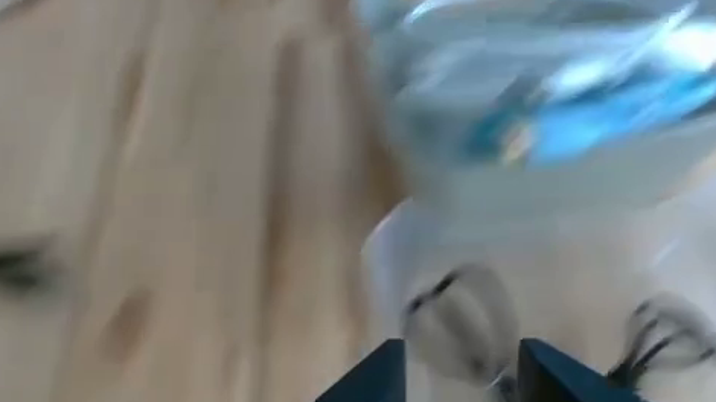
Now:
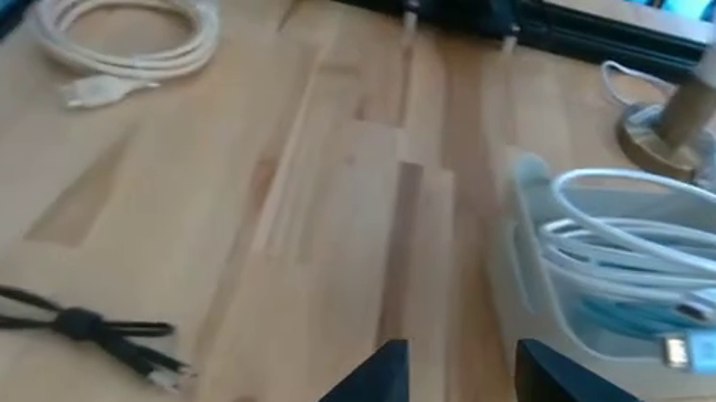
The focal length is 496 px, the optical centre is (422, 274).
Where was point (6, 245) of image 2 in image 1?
out of view
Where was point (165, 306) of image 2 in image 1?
[42, 231]
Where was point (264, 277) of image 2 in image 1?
[140, 184]
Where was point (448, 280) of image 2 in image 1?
[335, 149]
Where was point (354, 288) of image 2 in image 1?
[235, 175]
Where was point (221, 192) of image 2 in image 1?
[86, 110]
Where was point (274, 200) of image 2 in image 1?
[143, 107]
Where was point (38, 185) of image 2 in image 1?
out of view
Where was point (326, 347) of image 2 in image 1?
[211, 237]
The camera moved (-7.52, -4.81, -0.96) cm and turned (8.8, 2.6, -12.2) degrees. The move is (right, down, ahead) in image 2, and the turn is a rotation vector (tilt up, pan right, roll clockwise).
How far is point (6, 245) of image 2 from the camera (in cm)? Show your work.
Same point in image 1: out of view, so can't triangulate
Depth by eye: about 28.3 cm
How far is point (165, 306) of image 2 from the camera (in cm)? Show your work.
Same point in image 1: (42, 231)
Lens distortion: small
Without the rotation = (42, 231) rotated by (-8.8, -2.6, 12.2) degrees = (21, 223)
Disparity in x = 21 - 165 = -144 px
Pixels from centre = 21 - 422 = -401 px
Depth = (focal length * move right - pixels from centre * move ahead) / disparity = (496 * (-7.52) - (-401) * (-0.96)) / (-144) = (-3729.92 - 384.96) / (-144) = -4114.88 / (-144) = 28.6 cm
